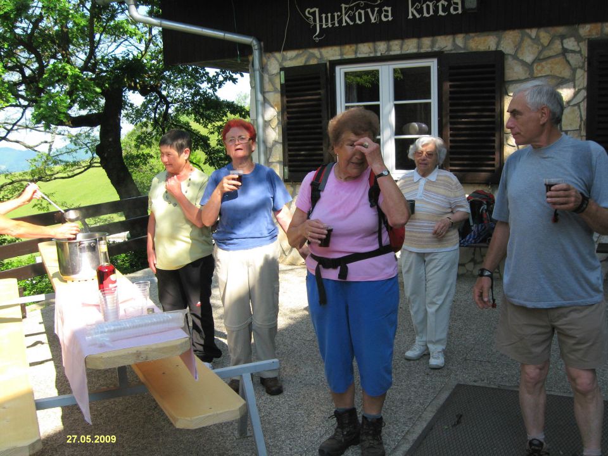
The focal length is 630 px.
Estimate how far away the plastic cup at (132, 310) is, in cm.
318.8
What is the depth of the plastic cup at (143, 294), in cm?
345.5
